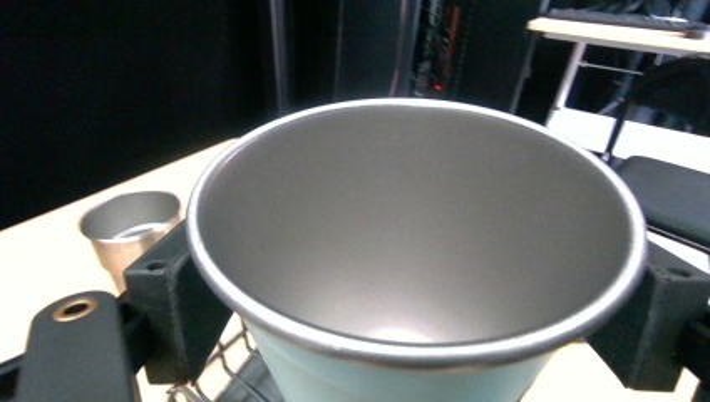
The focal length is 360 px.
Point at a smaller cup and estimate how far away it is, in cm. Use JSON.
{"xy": [124, 225], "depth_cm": 33.8}
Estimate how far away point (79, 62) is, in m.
1.006
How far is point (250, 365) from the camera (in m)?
0.290
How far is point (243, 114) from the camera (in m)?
1.533
